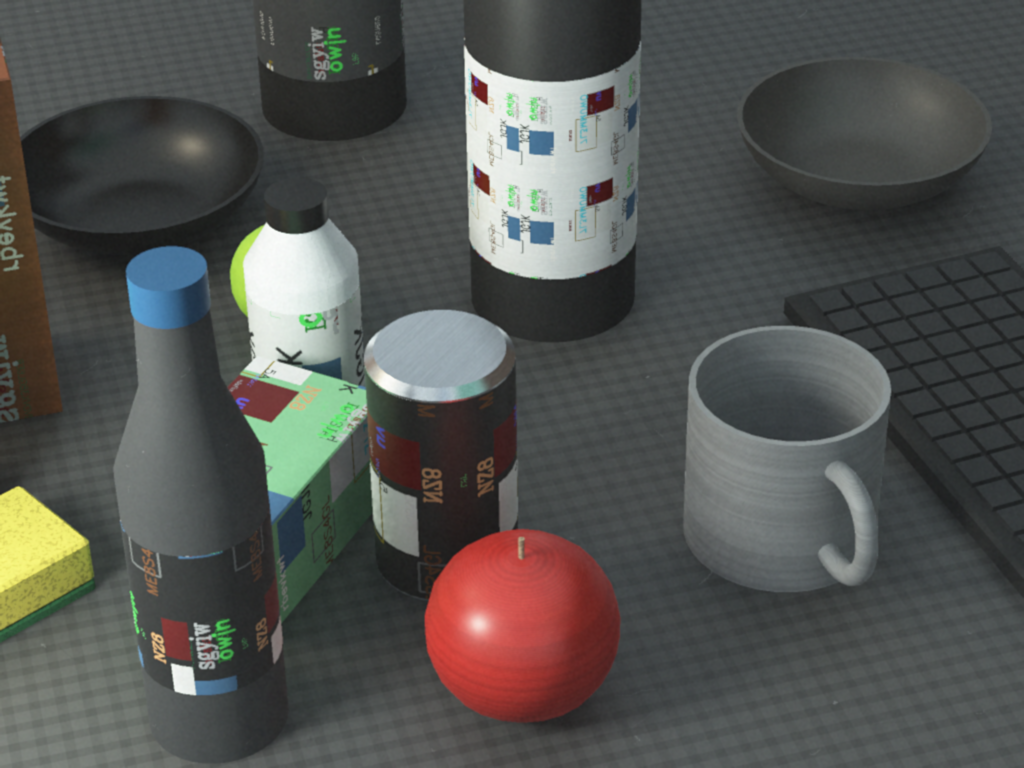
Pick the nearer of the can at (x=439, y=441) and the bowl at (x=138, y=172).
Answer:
The can
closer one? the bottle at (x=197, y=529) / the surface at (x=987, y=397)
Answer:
The bottle at (x=197, y=529)
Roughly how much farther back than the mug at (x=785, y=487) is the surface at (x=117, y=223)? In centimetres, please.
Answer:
Approximately 28.5 cm
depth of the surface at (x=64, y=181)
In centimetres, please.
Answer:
Approximately 135.9 cm
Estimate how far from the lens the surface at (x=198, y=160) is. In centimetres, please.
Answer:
Approximately 137.3 cm
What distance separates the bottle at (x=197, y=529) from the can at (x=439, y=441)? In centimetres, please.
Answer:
Approximately 13.5 cm
